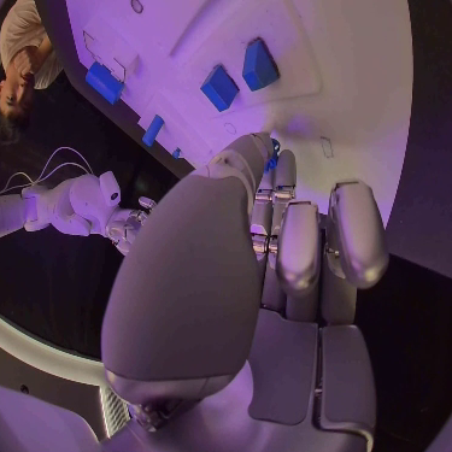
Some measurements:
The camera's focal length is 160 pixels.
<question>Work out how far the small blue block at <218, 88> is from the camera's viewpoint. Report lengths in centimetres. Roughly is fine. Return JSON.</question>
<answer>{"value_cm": 10}</answer>
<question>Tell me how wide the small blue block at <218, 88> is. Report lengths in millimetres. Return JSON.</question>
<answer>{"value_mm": 22}</answer>
